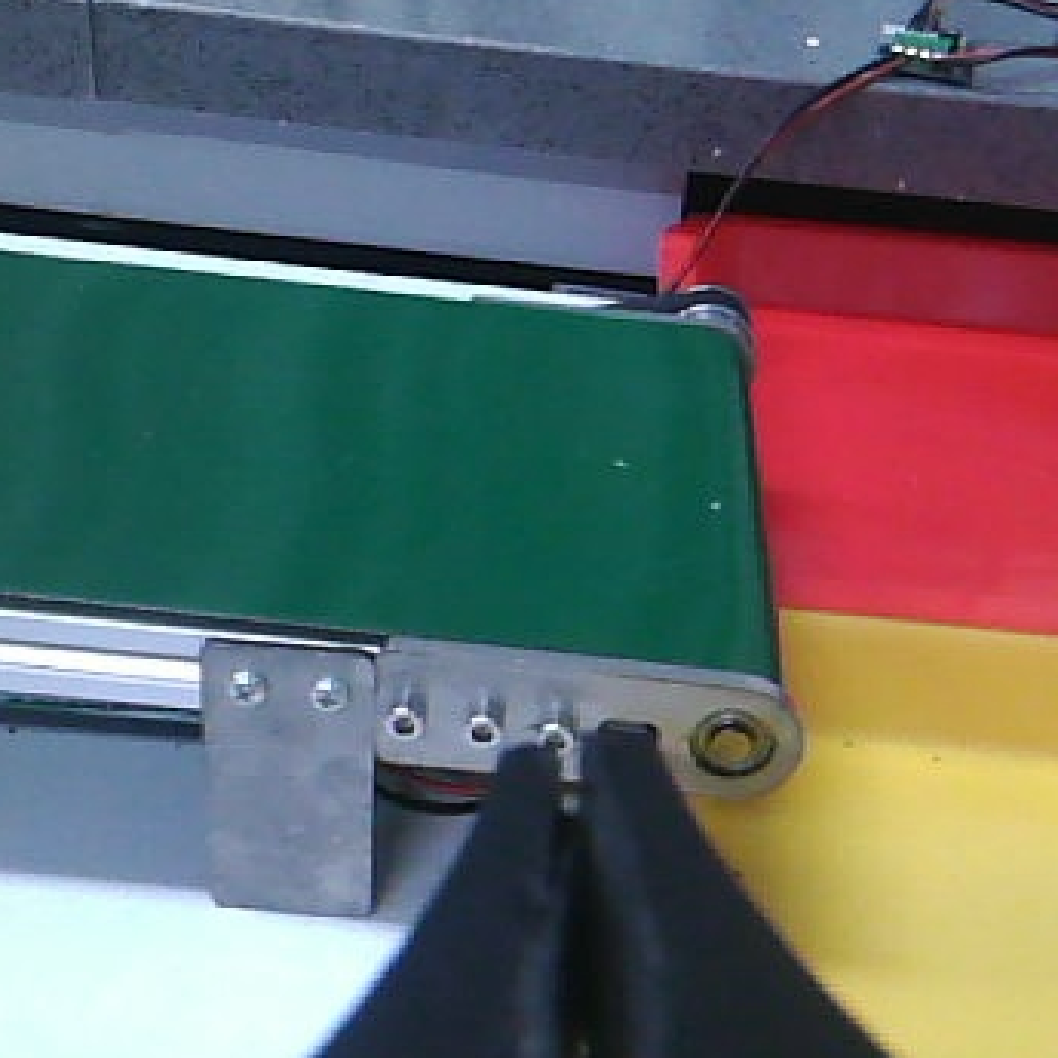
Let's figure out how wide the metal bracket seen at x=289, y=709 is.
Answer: 3.3 cm.
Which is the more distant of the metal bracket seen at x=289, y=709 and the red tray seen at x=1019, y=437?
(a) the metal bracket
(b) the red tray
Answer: (b) the red tray
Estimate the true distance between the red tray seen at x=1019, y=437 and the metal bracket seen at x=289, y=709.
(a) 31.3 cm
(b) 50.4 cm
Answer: (a) 31.3 cm
